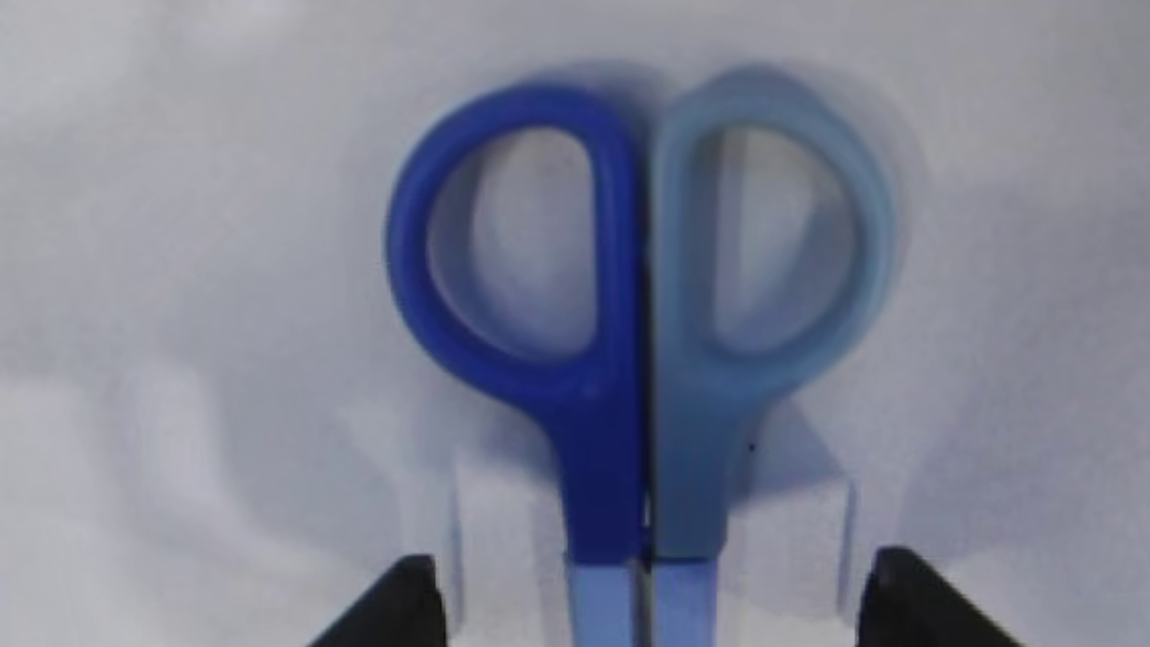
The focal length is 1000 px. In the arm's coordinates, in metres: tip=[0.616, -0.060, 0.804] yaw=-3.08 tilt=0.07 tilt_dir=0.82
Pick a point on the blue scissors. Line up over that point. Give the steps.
Blue scissors: at (642, 328)
Spot straight below the gripper: (646, 579)
Gap right in the picture ≈ -0.001 m
Gap up in the picture ≈ 0.032 m
Picture right, in the arm's axes = (cos(yaw), sin(yaw)) = (cos(-3.08), sin(-3.08)) = (-0.998, -0.062)
Picture up, in the arm's axes = (-sin(yaw), cos(yaw)) = (0.062, -0.998)
Move = gap right × picture right + gap up × picture up = -0.001 × (-0.998, -0.062) + 0.032 × (0.062, -0.998) = (0.003, -0.032) m
New position = tip + move = (0.616, -0.060) + (0.003, -0.032) = (0.619, -0.092) m
Distance to move = √(0.003² + (-0.032)²) = 0.032 m
Lined up before the move (within 0.02 m)? 0.032 ≥ 0.02, so no
